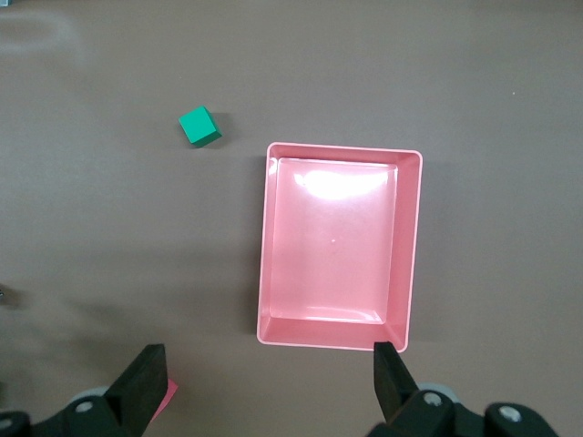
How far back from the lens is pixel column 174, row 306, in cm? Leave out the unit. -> 66.4
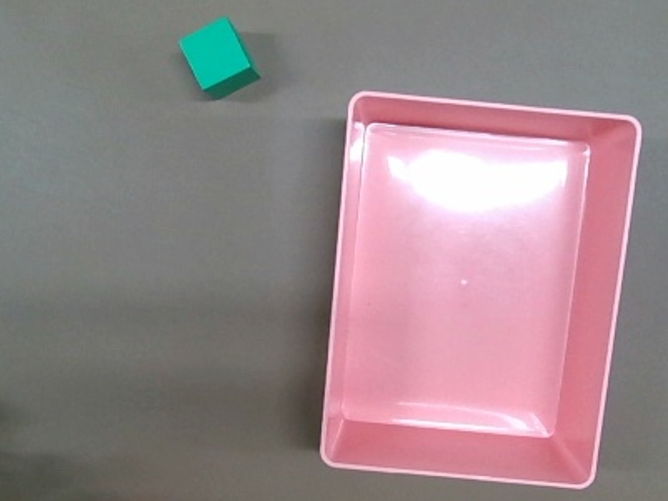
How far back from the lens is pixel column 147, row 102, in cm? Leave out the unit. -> 64.8
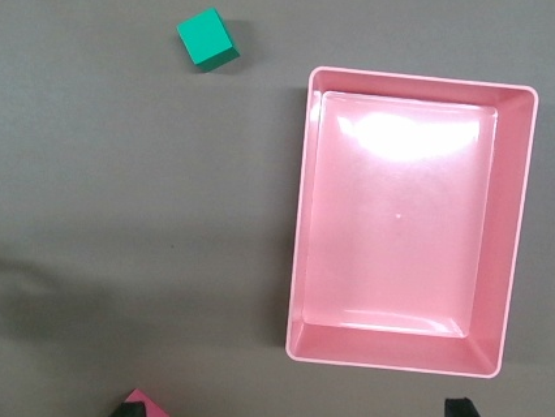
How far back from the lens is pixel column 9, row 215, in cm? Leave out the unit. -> 68.9
